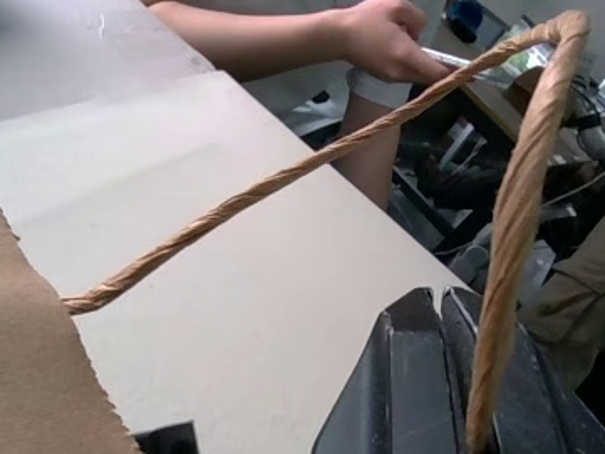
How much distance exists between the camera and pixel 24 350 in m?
0.113

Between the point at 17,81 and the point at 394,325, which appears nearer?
the point at 394,325

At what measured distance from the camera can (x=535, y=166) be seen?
60mm

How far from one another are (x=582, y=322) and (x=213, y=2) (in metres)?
0.857

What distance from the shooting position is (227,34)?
702 mm

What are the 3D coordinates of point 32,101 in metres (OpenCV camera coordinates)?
(-0.151, -0.071, 0.399)

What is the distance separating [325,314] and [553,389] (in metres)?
0.357

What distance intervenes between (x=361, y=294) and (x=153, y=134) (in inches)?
7.03

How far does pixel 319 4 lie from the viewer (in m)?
0.804

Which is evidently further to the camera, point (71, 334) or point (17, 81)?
point (17, 81)

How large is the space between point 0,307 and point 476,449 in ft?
0.289

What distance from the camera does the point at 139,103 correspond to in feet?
1.580

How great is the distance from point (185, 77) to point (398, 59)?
0.231m

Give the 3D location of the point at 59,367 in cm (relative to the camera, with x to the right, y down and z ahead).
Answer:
(-4.0, 2.4, 11.4)

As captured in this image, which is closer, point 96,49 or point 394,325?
point 394,325

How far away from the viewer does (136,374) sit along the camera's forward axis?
0.294m

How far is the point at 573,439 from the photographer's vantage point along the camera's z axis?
0.203 feet

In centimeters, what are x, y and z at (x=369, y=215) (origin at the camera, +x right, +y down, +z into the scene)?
(6.2, -1.0, 59.8)

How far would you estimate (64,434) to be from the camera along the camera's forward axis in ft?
0.337

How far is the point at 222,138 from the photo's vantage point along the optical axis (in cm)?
52.3

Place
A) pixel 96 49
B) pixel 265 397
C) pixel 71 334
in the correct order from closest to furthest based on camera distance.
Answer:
pixel 71 334 < pixel 265 397 < pixel 96 49

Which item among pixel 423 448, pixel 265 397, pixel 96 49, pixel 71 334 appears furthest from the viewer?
pixel 96 49
